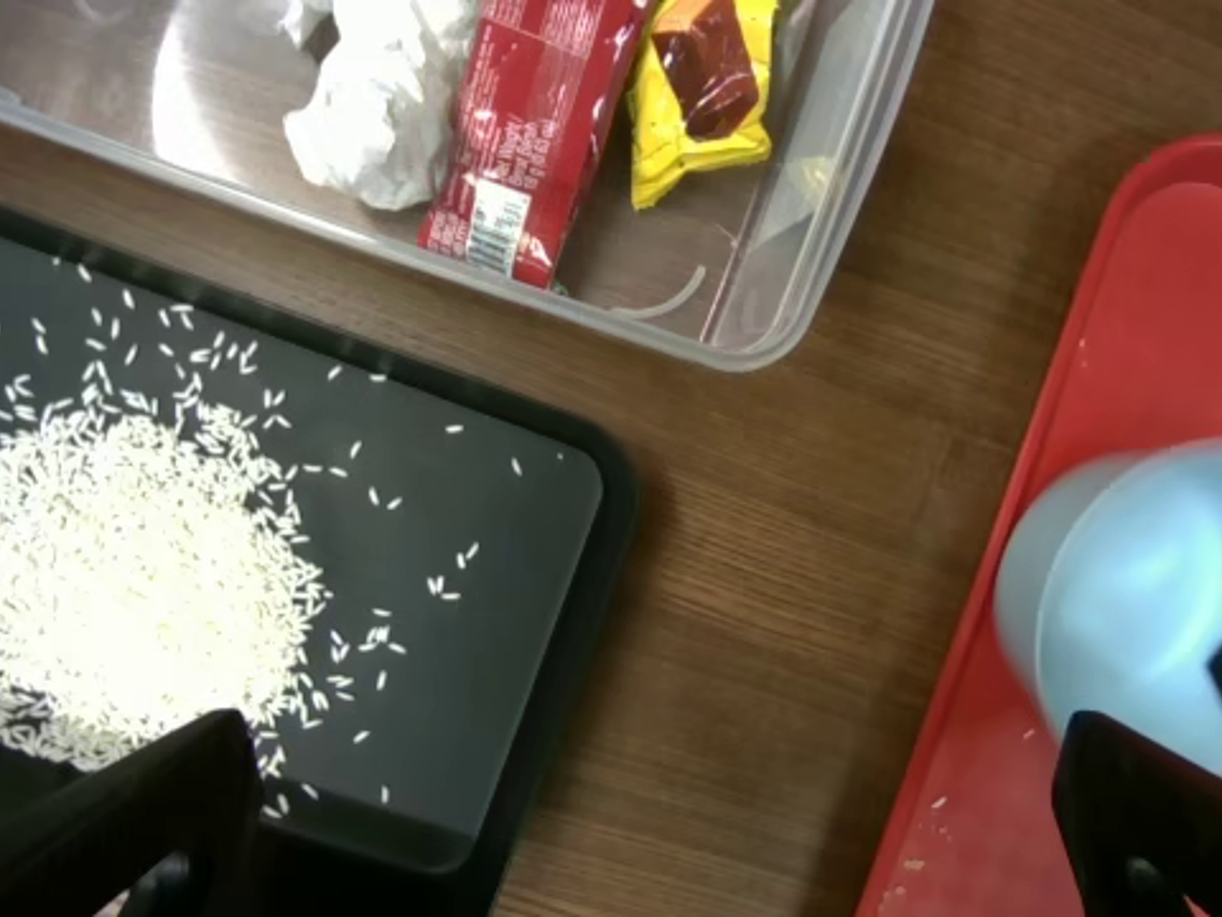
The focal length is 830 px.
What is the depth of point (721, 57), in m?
0.258
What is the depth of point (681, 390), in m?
0.306
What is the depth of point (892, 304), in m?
0.314
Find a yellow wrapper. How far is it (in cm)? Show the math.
Position in the image: (698, 136)
Edge pixels: (630, 104), (765, 104)
Span in the image = 765 - 630 = 135 px
Physical span ≈ 4.5 cm
Distance = focal length × physical span / span in the image = 830 × 4.5 / 135 = 27.7 cm
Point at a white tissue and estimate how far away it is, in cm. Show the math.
Position in the image: (370, 136)
Edge pixels: (320, 81), (449, 109)
Span in the image = √((449 - 320)² + (109 - 81)²) = 132 px
Physical span ≈ 3.8 cm
Distance = focal length × physical span / span in the image = 830 × 3.8 / 132 = 23.9 cm
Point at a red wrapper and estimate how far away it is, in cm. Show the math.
Position in the image: (556, 47)
Edge pixels: (461, 99), (601, 146)
Span in the image = √((601 - 461)² + (146 - 99)²) = 148 px
Physical span ≈ 4.5 cm
Distance = focal length × physical span / span in the image = 830 × 4.5 / 148 = 25.2 cm
